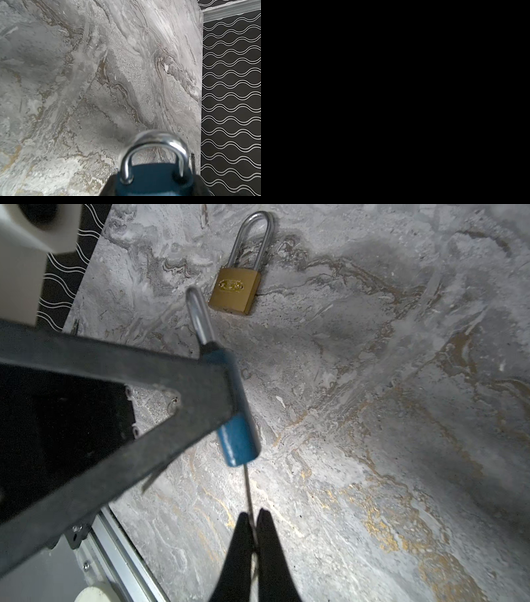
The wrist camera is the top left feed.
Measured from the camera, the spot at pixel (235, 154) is 0.559 m away.
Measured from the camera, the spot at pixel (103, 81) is 0.249 m away.
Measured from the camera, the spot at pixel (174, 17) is 0.437 m away.
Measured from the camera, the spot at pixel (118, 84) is 0.271 m away.
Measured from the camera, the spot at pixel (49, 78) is 0.193 m away.
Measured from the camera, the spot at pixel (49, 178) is 0.195 m away.
